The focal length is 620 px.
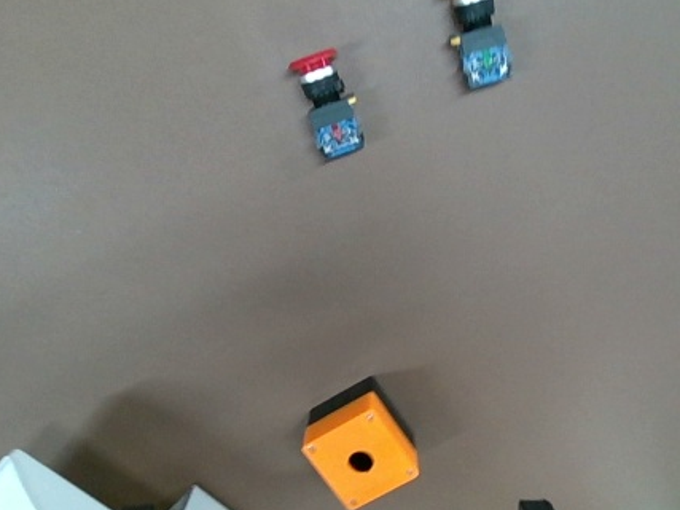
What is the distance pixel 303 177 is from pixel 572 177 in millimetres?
223

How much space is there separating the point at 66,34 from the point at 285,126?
7.14 inches

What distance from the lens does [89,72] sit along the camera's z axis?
50.4cm

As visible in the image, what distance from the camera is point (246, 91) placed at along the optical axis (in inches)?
19.71

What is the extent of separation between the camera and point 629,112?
48.7 cm

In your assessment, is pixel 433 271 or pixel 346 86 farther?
pixel 433 271

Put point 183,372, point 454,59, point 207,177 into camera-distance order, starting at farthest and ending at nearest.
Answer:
point 183,372, point 207,177, point 454,59

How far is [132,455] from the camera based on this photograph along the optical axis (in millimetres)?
599

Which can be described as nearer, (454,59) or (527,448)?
(454,59)

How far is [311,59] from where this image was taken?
46.5 cm

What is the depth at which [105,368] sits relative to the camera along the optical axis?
0.576 metres

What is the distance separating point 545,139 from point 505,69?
7.2 centimetres

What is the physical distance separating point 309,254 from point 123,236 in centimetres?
16.0

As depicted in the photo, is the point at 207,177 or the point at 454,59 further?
the point at 207,177

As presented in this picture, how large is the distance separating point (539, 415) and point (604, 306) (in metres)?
0.120

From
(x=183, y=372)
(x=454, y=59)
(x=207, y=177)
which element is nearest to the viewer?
(x=454, y=59)

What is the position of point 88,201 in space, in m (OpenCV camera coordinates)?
(-0.211, -0.044, 0.533)

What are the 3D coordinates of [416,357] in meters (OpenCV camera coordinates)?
(0.070, 0.094, 0.555)

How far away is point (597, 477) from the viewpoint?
0.580 meters

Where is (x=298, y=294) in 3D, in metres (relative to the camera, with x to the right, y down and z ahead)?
(-0.036, 0.035, 0.545)

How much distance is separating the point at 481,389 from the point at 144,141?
366 millimetres

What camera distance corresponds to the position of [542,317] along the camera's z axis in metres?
0.539

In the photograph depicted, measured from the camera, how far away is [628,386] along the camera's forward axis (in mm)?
552
